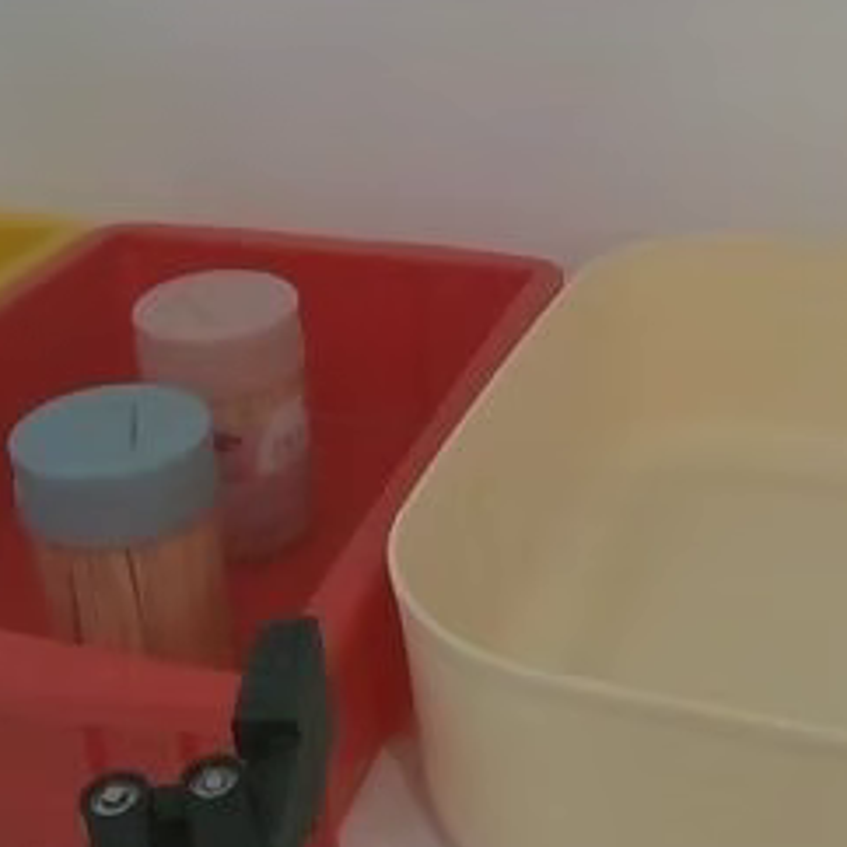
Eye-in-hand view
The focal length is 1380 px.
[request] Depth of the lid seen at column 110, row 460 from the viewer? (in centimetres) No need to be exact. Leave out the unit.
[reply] 33
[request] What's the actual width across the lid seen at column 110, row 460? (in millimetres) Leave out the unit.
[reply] 45
